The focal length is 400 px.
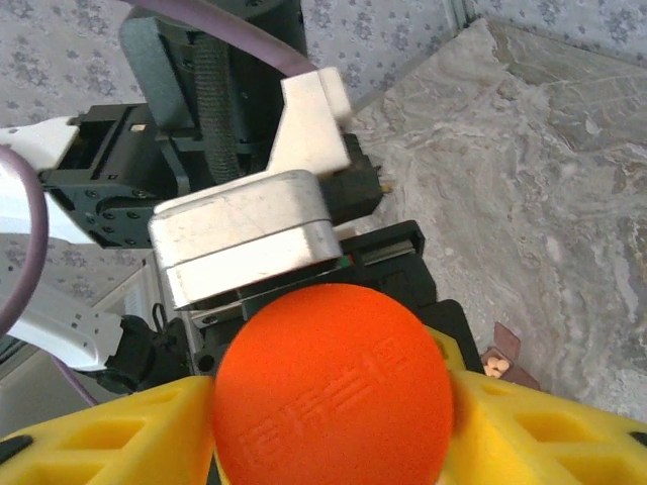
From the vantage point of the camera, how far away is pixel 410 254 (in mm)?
152

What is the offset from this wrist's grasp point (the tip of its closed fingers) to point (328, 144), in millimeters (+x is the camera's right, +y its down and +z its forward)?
(0, -61, 9)

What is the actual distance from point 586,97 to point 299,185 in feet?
1.894

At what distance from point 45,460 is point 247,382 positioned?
3.4cm

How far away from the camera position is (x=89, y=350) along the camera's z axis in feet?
1.469

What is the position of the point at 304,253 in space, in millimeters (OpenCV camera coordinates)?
(-4, 2, 88)

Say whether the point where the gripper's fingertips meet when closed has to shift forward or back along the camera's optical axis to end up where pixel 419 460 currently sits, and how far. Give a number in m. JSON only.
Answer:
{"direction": "back", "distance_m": 0.021}

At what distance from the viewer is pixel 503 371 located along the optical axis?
14.84 inches

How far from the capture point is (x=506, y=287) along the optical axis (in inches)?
17.03

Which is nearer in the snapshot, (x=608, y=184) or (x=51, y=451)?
(x=51, y=451)

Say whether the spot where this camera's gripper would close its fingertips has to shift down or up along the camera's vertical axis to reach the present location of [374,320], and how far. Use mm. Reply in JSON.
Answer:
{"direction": "up", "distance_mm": 19}

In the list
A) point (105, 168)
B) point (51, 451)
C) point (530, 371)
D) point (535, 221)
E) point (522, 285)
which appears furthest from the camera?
point (535, 221)

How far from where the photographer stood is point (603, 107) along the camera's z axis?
0.494 m

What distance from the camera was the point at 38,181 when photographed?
0.198 metres

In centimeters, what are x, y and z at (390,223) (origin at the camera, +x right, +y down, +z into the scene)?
(9.3, -2.7, 55.8)

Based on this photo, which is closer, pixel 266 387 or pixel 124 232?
pixel 266 387

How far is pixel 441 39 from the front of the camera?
2.590ft

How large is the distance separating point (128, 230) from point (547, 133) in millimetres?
517

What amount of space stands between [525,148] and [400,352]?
1.723ft

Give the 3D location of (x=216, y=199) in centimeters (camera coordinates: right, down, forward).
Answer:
(-2.4, -1.0, 9.0)

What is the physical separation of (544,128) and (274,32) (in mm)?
492

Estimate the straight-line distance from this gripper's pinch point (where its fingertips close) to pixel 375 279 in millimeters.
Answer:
62

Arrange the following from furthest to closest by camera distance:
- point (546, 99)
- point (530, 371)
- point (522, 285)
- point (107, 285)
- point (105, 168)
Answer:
1. point (107, 285)
2. point (546, 99)
3. point (522, 285)
4. point (530, 371)
5. point (105, 168)

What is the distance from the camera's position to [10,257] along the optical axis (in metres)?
0.681

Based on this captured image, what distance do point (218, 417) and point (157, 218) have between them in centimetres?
4.5

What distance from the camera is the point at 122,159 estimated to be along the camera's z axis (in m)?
0.201

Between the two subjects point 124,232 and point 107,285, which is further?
point 107,285
